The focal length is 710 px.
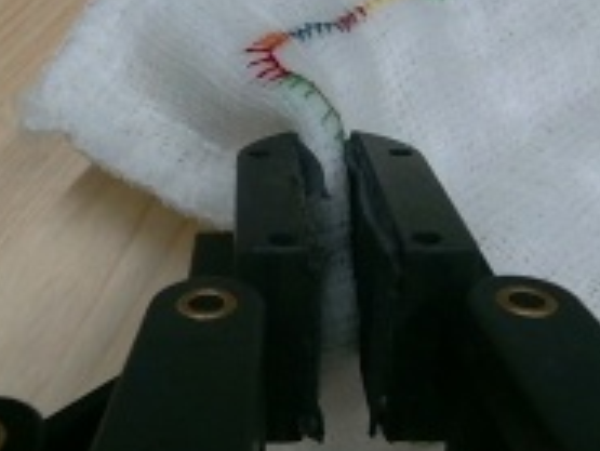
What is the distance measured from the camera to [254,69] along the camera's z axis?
11.3 cm

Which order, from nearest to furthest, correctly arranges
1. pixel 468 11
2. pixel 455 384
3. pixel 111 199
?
1. pixel 455 384
2. pixel 111 199
3. pixel 468 11

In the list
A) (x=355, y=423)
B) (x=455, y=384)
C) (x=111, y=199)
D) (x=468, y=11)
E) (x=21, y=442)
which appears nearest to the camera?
(x=21, y=442)

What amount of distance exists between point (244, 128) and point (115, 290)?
0.118ft

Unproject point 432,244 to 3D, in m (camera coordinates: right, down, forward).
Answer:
(0.015, 0.002, 0.081)

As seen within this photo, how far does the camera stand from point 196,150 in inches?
4.56

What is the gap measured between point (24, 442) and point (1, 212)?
0.074 meters

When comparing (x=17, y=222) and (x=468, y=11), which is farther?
(x=468, y=11)

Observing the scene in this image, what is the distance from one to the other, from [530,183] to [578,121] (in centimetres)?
1.9

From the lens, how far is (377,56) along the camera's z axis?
0.436ft

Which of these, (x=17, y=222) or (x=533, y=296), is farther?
(x=17, y=222)

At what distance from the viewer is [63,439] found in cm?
6.7

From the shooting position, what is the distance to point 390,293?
8.2cm

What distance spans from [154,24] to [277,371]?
6.4 cm

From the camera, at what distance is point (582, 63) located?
0.472 ft

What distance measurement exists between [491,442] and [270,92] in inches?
2.43

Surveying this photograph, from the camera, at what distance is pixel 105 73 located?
0.115 metres

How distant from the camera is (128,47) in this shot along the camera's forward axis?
11.7 cm

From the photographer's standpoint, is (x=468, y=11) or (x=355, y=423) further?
(x=468, y=11)

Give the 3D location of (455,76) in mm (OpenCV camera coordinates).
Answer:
(30, -29, 137)

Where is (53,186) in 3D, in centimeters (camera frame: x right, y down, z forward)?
(-4.5, -0.7, 12.8)

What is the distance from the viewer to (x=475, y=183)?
0.414 ft

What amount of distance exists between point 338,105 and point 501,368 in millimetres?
64
